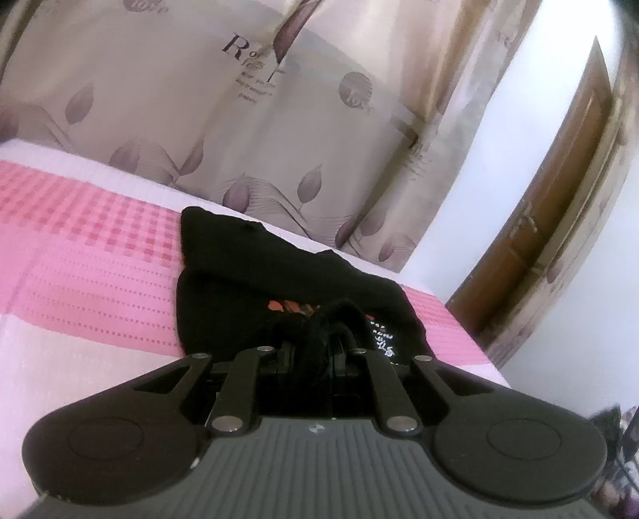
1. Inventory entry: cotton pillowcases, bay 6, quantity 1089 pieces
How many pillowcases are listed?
The entry lists 1089 pieces.
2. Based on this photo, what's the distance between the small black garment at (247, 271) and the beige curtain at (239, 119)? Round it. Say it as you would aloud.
twenty-eight centimetres
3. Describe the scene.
A folded black garment with a small printed design lies on a pink and white cloth, with a black gripper in the foreground. Behind it hangs a beige curtain with a leaf pattern. A brown wooden door is set in a white wall on the right.
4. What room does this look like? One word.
Bedroom
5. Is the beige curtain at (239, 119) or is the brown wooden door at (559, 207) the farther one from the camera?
the brown wooden door
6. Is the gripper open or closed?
The gripper looks open, with a gap between its two fingers.
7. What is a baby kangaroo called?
A joey
